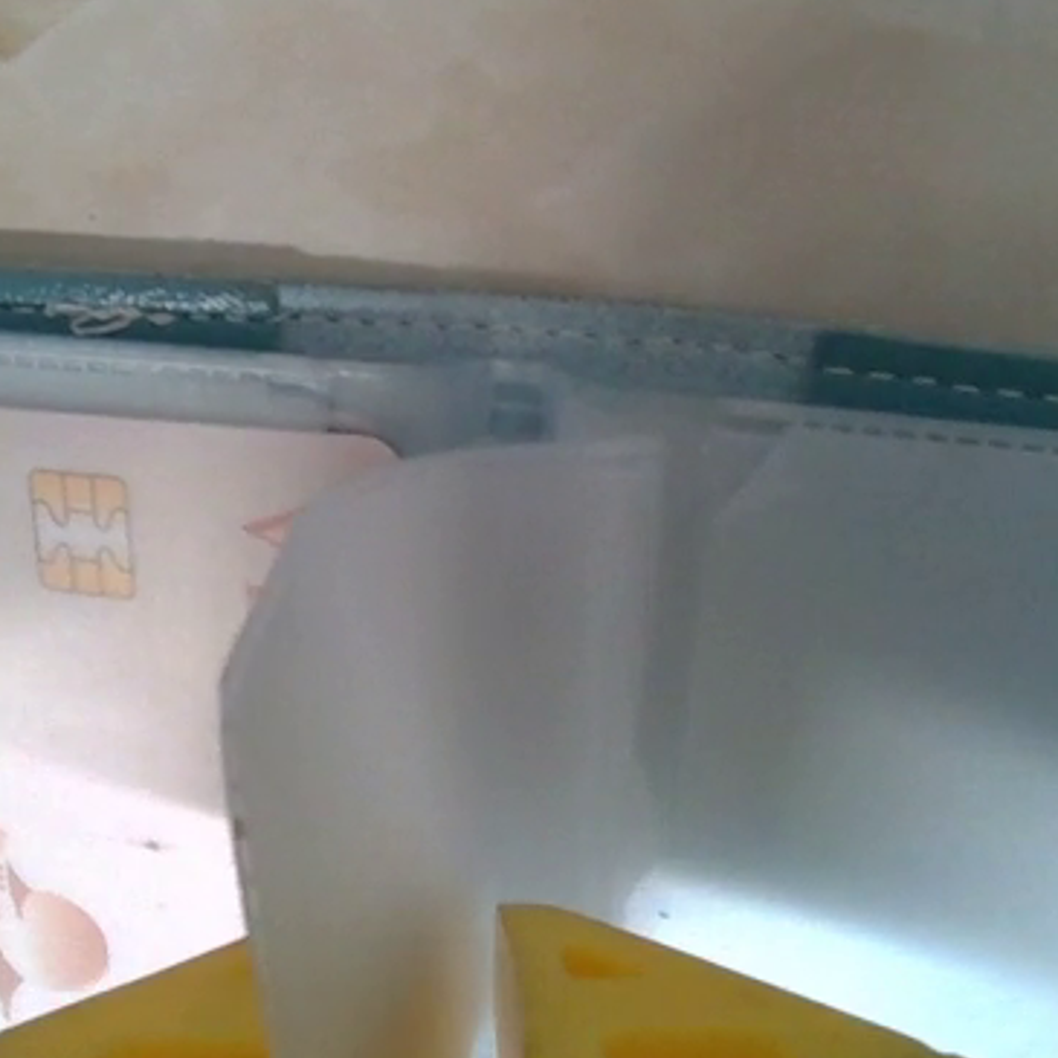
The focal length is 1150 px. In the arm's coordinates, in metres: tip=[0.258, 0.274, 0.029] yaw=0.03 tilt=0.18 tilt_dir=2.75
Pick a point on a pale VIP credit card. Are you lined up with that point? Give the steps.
Pale VIP credit card: pixel (21, 586)
Where the gripper would land: (440, 959)
Error right in the image ≈ -0.043 m
Error up in the image ≈ 0.022 m
Image right, in the arm's axes = (cos(yaw), sin(yaw)) = (cos(0.03), sin(0.03)) = (1.000, 0.030)
Image up, in the arm's axes = (-sin(yaw), cos(yaw)) = (-0.030, 1.000)
Move = error right × image right + error up × image up = -0.043 × (1.000, 0.030) + 0.022 × (-0.030, 1.000) = (-0.044, 0.021) m
Goal = tip + move = (0.258, 0.274) + (-0.044, 0.021) = (0.214, 0.295) m
Distance to move = √((-0.044)² + 0.021²) = 0.049 m
Lined up (within 0.02 m)? 0.049 ≥ 0.02, so no
